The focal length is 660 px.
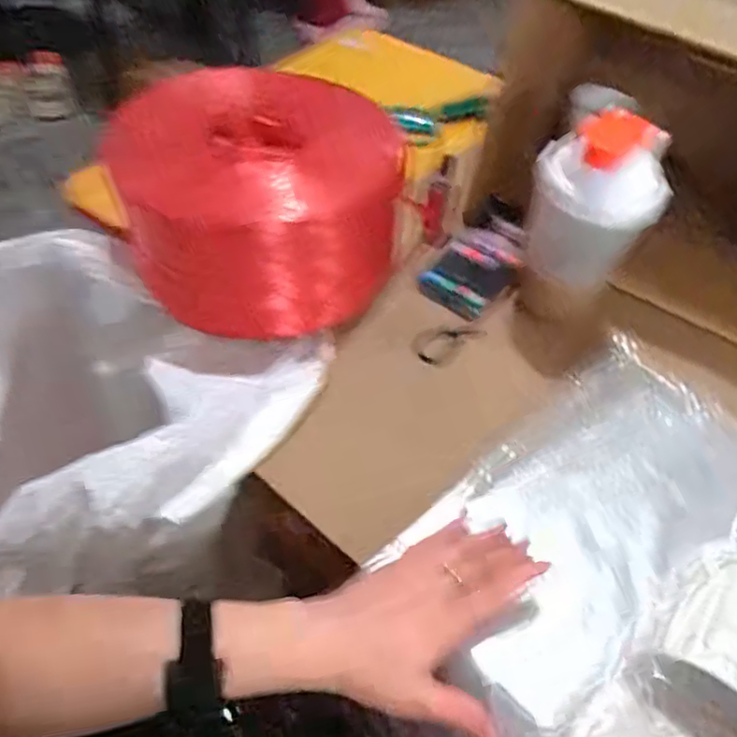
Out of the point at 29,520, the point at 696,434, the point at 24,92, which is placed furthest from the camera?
the point at 24,92

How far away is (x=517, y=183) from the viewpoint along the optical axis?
30.37 inches

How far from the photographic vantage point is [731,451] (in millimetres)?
554

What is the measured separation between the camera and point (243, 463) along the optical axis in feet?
1.663

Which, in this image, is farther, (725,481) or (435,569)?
(725,481)

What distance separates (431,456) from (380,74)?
2.348 feet

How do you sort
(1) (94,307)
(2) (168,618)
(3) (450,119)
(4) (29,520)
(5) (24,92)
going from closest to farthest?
(2) (168,618)
(4) (29,520)
(1) (94,307)
(3) (450,119)
(5) (24,92)

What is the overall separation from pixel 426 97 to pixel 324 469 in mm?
879

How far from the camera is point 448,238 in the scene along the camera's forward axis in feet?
2.363

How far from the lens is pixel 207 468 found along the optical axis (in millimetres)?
499

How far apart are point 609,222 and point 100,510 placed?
1.518 ft

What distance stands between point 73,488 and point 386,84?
33.59 inches

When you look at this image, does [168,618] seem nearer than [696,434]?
Yes

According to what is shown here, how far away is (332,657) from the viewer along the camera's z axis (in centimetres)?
42.9

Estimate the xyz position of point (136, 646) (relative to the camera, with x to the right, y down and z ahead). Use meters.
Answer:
(-0.145, 0.174, 0.412)

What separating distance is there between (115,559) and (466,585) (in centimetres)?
27.7

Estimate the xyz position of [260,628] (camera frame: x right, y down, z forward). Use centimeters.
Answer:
(-7.2, 17.3, 43.6)

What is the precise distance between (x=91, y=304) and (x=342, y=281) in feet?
0.813

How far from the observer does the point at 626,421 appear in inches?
22.43

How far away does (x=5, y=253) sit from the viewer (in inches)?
22.99

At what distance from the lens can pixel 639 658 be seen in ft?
1.279

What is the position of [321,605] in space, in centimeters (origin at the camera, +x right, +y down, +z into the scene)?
(-3.2, 16.1, 44.7)

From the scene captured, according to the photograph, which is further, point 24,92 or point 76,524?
point 24,92
